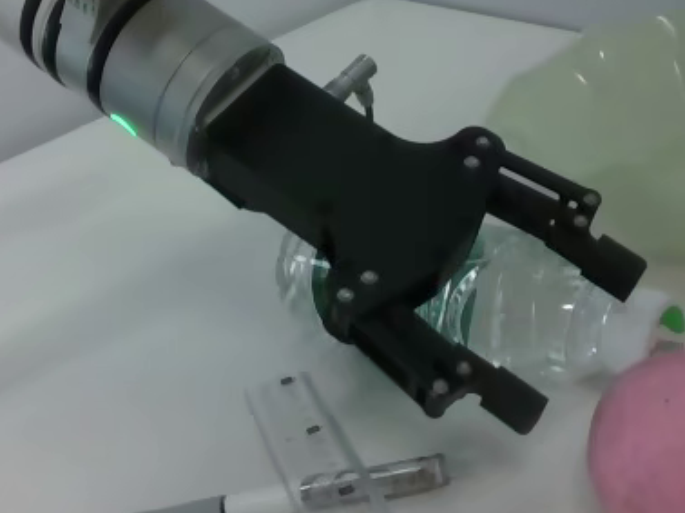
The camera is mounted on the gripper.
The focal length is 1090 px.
Compute the depth of pixel x=69, y=421 in camera coordinates. Roughly is fine. Use a full sentence.
Seen from the camera, pixel x=69, y=421 lies at a depth of 51 centimeters.
Compute the depth of pixel x=646, y=329 in camera coordinates. Roughly is fine. Use a full sentence.
Seen from the camera, pixel x=646, y=329 lies at a depth of 39 centimeters.
Compute the depth of pixel x=153, y=269 in camera coordinates. Roughly is fine. Use a full sentence.
Seen from the camera, pixel x=153, y=269 lies at a depth of 63 centimeters.
Compute the depth of pixel x=540, y=365 in camera coordinates. Roughly is fine. Use a full sentence.
Seen from the camera, pixel x=540, y=365 lies at a depth of 43 centimeters.
Compute the depth of pixel x=330, y=174 in camera coordinates. Roughly is fine. Use a full sentence.
Seen from the camera, pixel x=330, y=174 lies at a depth of 36 centimeters.
